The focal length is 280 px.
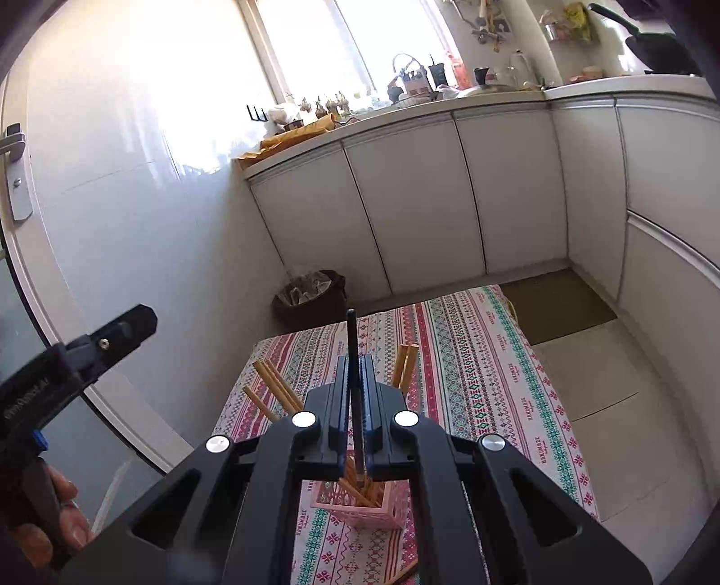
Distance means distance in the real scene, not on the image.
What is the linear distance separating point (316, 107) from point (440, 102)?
0.83m

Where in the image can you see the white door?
(52, 274)

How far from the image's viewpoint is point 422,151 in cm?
83.6

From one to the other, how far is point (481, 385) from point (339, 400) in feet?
1.21

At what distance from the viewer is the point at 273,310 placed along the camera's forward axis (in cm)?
99.5

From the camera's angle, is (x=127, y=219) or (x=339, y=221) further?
(x=339, y=221)

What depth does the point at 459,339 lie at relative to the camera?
479 millimetres

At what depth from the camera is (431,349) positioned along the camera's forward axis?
1.596 feet

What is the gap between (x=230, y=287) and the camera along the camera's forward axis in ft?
2.59

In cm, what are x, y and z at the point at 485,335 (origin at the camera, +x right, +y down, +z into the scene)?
(23.6, 6.8, 46.1)

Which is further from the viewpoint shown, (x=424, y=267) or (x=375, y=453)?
(x=424, y=267)

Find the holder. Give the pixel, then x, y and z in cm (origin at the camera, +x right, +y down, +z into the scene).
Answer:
(360, 509), at (0.5, 18.9, 19.6)

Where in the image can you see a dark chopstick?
(352, 360)

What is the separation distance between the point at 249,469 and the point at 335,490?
0.808 feet

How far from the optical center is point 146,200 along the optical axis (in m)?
0.51

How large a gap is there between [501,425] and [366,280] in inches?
34.12

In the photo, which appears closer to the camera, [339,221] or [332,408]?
[332,408]

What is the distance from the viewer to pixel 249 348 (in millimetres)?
812

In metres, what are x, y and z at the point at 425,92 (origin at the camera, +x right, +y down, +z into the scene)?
(0.354, -1.029, 1.073)

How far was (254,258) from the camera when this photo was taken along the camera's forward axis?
945mm
